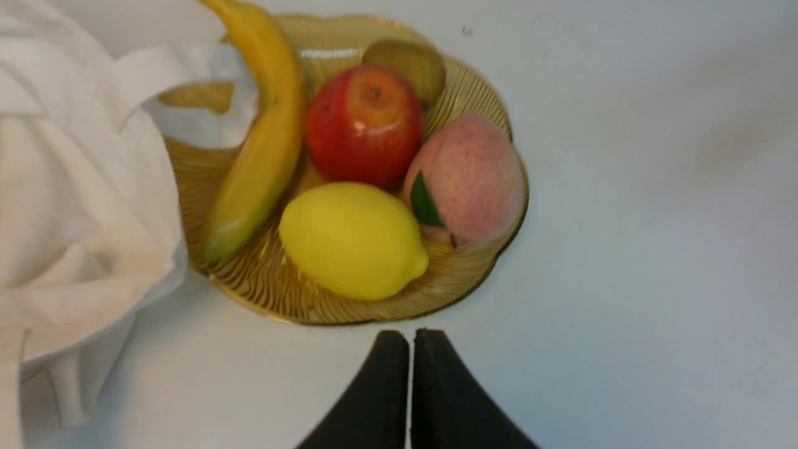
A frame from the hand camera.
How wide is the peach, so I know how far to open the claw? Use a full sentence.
For the peach, the width is 59 mm.
